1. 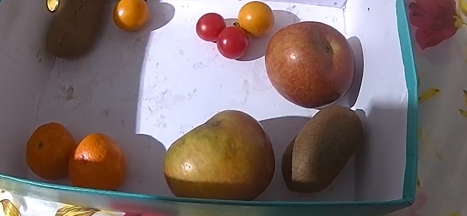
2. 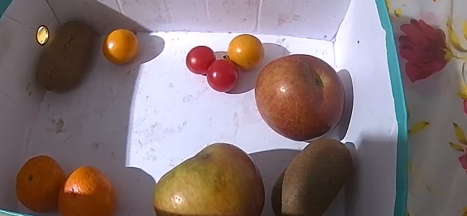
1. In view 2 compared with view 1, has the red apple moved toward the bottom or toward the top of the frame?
Toward the bottom.
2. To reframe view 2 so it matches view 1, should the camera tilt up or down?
Down.
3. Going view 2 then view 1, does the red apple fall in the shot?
No.
